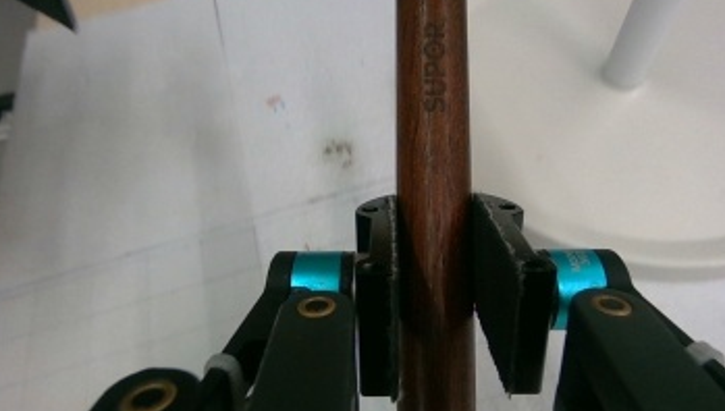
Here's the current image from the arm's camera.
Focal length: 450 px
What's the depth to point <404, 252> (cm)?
About 10.5 cm.
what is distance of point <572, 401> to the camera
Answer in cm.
About 7.1 cm.
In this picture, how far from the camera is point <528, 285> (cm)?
About 7.4 cm.
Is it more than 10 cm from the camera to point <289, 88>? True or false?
True.
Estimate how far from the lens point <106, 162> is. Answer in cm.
About 23.5 cm.
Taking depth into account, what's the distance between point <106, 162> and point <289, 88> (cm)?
About 10.1 cm.
